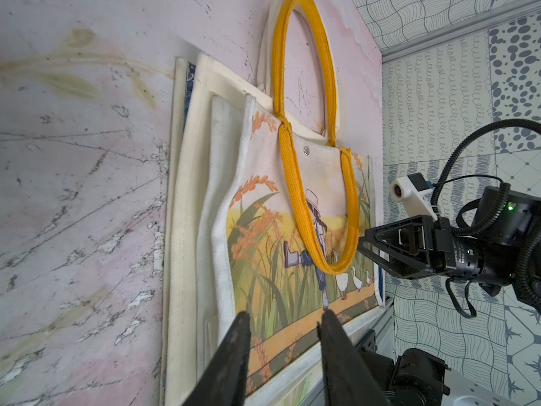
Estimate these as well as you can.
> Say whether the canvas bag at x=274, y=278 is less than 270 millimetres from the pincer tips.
yes
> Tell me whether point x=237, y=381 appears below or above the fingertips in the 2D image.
below
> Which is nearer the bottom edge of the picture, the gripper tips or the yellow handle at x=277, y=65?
the gripper tips
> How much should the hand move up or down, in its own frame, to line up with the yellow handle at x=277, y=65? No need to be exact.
3 inches up
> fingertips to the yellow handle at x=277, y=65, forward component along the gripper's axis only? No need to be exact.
roughly 9 inches
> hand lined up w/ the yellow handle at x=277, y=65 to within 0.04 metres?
no
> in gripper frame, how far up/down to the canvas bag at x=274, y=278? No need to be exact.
4 inches down
